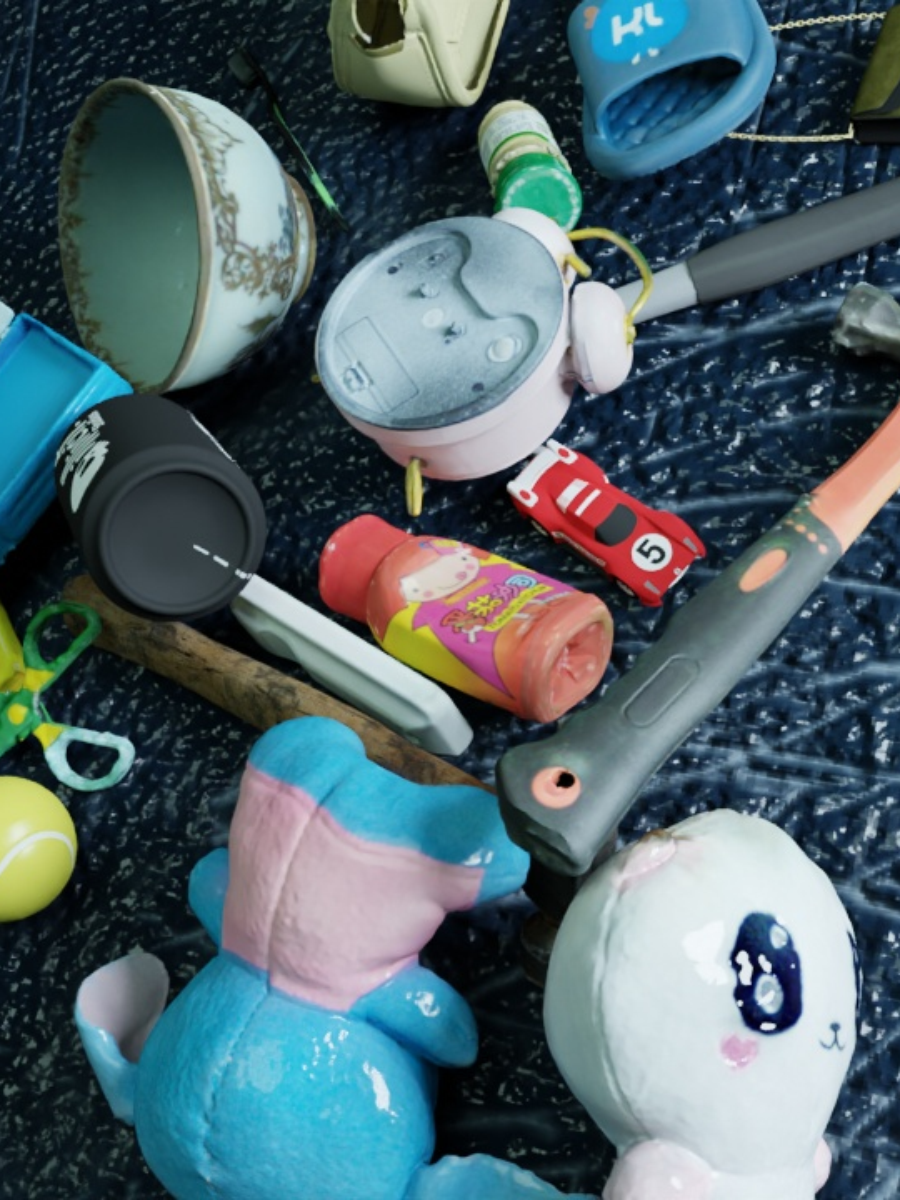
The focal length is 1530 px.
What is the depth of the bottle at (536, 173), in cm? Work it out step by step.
Edge pixels: (506, 100), (566, 231)
Physical span ≈ 7.3 cm
Apparent span = √((566 − 506)² + (231 − 100)²) = 144 px
Distance from the camera = focal length × physical span ÷ apparent span = 1530 × 7.3 ÷ 144 = 77.6 cm
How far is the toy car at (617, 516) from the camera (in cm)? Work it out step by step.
Edge pixels: (528, 460), (684, 575)
Physical span ≈ 8.7 cm
Apparent span = √((684 − 528)² + (575 − 460)²) = 194 px
Distance from the camera = focal length × physical span ÷ apparent span = 1530 × 8.7 ÷ 194 = 68.6 cm
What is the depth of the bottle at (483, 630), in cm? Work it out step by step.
Edge pixels: (319, 557), (603, 675)
Physical span ≈ 13.6 cm
Apparent span = √((603 − 319)² + (675 − 557)²) = 308 px
Distance from the camera = focal length × physical span ÷ apparent span = 1530 × 13.6 ÷ 308 = 67.6 cm
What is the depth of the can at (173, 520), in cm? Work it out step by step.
Edge pixels: (159, 395), (159, 620)
Physical span ≈ 10.5 cm
Apparent span = 620 − 395 = 225 px
Distance from the camera = focal length × physical span ÷ apparent span = 1530 × 10.5 ÷ 225 = 71.4 cm
